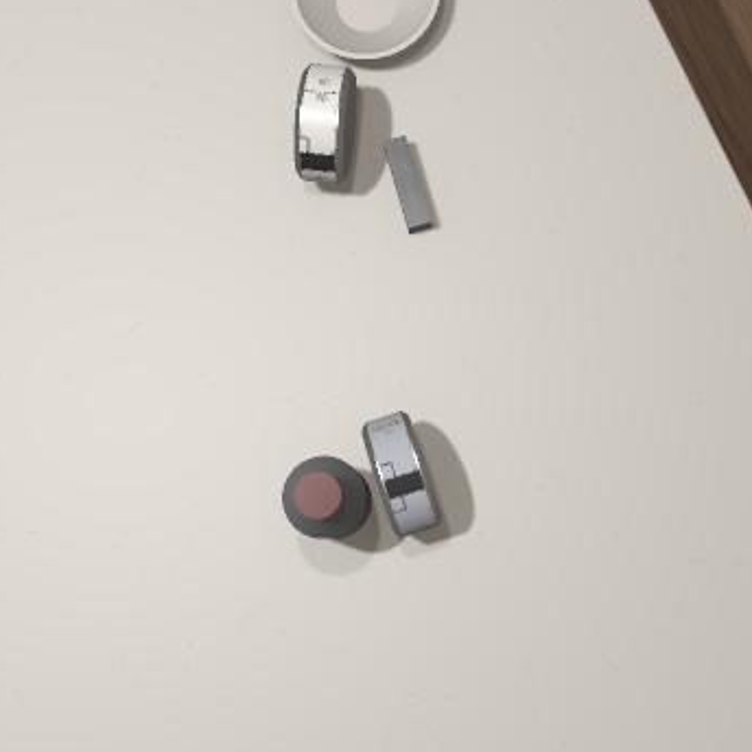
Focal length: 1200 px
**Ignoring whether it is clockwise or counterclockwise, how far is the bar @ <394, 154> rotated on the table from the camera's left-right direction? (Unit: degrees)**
74°

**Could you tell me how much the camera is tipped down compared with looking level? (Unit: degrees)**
82°

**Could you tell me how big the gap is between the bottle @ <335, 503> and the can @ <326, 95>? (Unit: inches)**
8.0in

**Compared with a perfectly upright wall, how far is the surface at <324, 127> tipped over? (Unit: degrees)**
67°

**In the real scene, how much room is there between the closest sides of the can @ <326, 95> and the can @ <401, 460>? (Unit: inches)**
6.9in

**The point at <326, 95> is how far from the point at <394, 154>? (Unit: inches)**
3.2in

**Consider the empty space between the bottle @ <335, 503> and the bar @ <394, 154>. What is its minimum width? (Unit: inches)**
7.2in

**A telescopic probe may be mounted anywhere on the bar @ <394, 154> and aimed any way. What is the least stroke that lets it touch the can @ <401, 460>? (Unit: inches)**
5.6in

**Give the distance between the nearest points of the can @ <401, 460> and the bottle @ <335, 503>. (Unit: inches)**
0.3in

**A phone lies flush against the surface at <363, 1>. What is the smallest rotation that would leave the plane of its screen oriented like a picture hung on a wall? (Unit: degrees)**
90°

